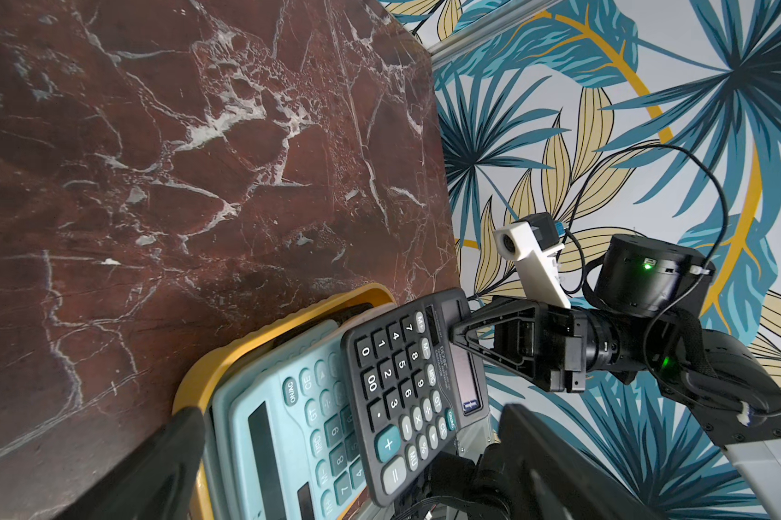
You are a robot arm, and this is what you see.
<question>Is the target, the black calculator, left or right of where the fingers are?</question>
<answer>Right!</answer>
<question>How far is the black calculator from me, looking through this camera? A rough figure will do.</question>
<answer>Roughly 252 mm from the viewpoint.</answer>
